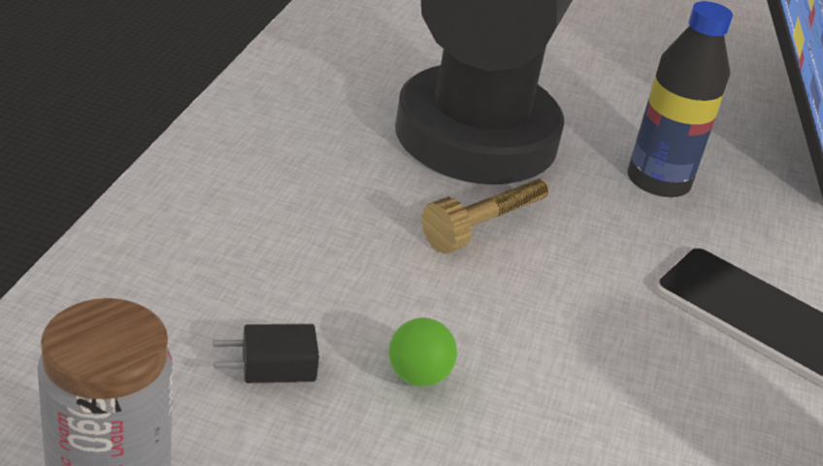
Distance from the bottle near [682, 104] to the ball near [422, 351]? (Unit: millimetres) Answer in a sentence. As the crow flies, the ball near [422, 351] to the bottle near [682, 104] is 319 millimetres.
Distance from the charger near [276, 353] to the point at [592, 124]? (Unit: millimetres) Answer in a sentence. As the crow flies, the point at [592, 124] to the charger near [276, 353] is 424 millimetres.
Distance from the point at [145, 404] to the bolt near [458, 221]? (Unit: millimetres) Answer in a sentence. As the crow flies, the bolt near [458, 221] to the point at [145, 404] is 316 millimetres.
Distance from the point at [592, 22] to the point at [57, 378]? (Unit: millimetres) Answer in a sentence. As the crow flies, the point at [57, 378] to the point at [592, 22] is 759 millimetres.
